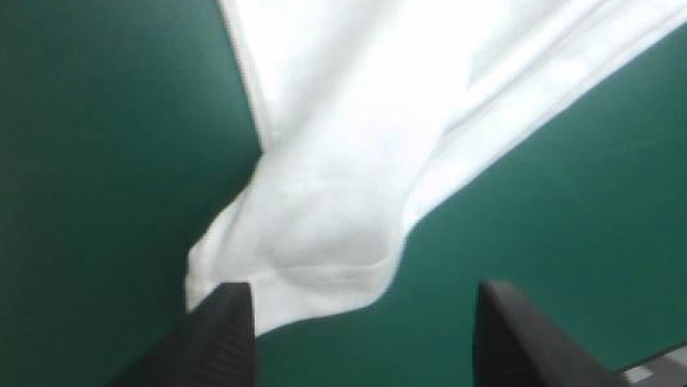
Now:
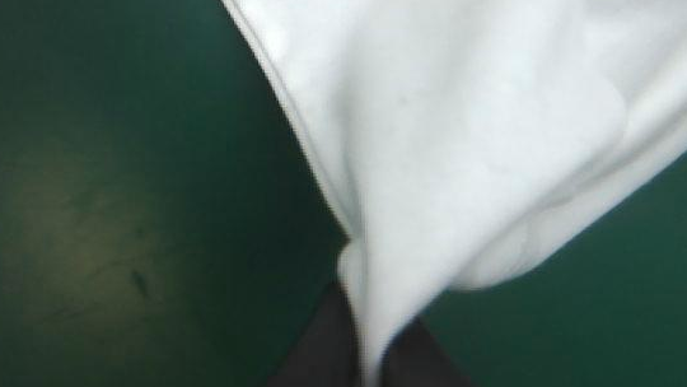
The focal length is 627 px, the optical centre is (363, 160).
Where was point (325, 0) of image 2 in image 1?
out of view
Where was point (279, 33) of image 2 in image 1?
out of view
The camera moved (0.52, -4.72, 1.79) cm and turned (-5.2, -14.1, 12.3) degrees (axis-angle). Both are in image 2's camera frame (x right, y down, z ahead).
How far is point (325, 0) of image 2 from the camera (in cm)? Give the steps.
Match in image 1: out of view, so can't triangulate
Depth ≈ 17.1 cm
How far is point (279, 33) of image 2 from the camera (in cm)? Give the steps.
Match in image 1: out of view, so can't triangulate
Depth ≈ 16.9 cm
